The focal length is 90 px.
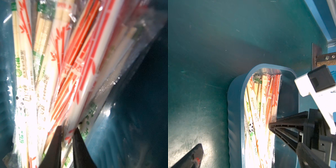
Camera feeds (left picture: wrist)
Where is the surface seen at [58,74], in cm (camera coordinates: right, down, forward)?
(-2.3, -0.8, 8.1)

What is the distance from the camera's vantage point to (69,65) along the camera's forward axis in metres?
0.078

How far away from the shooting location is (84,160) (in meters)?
0.064

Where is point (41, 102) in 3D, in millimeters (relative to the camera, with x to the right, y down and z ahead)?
(-43, 18, 89)

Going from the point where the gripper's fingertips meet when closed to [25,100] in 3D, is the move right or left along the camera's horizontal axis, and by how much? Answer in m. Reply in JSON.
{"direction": "left", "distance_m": 0.039}

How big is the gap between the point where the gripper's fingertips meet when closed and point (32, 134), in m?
0.040

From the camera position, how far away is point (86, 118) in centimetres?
9.3

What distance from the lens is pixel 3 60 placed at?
0.093 m

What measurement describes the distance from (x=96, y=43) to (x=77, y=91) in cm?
3.6

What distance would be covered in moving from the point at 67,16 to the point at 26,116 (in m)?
0.097

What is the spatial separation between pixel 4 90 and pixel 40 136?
0.079 meters

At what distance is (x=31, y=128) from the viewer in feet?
0.321

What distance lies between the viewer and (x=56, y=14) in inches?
2.54

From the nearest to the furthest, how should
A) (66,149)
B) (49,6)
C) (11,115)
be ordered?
(49,6)
(66,149)
(11,115)

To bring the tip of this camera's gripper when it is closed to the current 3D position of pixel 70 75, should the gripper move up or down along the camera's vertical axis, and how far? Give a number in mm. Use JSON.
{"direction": "up", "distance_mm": 55}

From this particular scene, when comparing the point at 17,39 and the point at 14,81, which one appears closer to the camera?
the point at 17,39

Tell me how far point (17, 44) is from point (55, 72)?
4.0cm

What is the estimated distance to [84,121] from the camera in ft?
0.307

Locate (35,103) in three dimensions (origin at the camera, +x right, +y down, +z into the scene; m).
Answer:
(-0.050, 0.018, 0.089)

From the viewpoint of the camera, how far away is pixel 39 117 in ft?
0.309

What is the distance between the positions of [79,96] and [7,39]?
9.4 cm

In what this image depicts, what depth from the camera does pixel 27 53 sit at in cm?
7.3

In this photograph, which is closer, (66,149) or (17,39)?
(17,39)

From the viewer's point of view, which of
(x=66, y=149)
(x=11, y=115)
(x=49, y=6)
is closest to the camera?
(x=49, y=6)

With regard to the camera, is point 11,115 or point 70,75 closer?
point 70,75

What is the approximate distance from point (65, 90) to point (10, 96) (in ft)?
0.328

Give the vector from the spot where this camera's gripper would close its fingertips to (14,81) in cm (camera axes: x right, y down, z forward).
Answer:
(-7.1, -5.1, 1.4)
